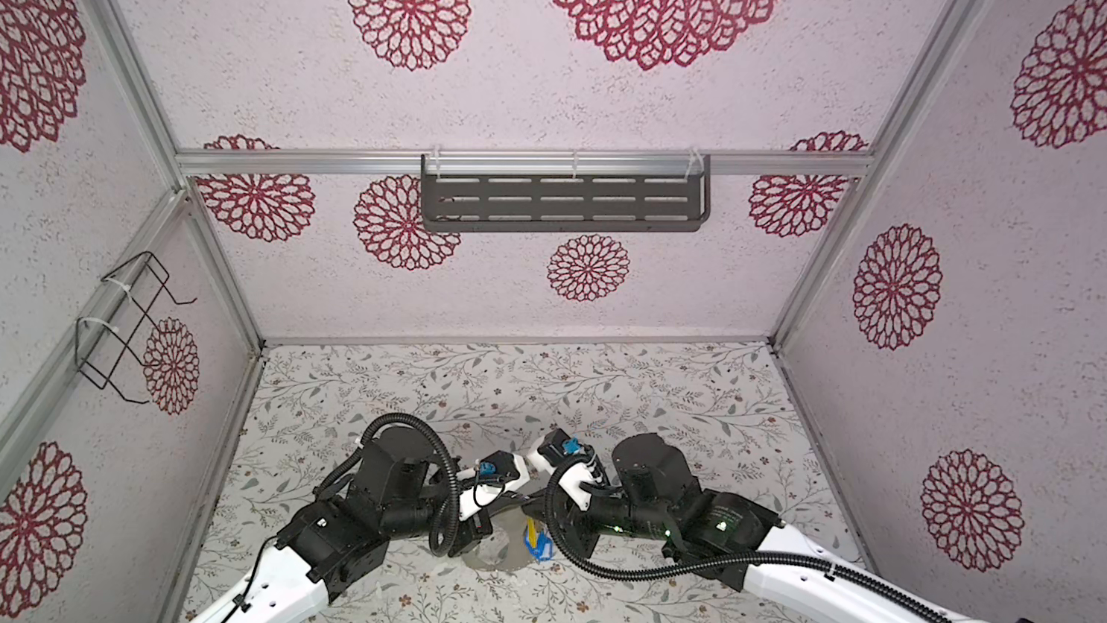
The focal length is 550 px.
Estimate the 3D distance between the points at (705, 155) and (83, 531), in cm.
110.6
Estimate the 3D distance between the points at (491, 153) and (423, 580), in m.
0.72
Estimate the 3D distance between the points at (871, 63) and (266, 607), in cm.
110.0
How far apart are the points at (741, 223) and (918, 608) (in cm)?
81.0
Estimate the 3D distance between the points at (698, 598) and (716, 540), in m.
0.42
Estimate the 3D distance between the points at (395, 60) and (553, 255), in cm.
45.0
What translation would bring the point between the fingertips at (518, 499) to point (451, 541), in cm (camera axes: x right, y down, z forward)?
-8.1, 3.7, -5.8
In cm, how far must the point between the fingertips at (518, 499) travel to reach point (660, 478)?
21.2
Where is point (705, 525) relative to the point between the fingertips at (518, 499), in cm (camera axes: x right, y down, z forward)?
17.6, -0.6, -16.2
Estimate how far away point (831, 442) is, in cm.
112.0
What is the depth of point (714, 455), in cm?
105.4
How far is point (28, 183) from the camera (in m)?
0.67
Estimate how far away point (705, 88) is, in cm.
87.5
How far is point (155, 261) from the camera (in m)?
0.86
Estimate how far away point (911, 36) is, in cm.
81.7
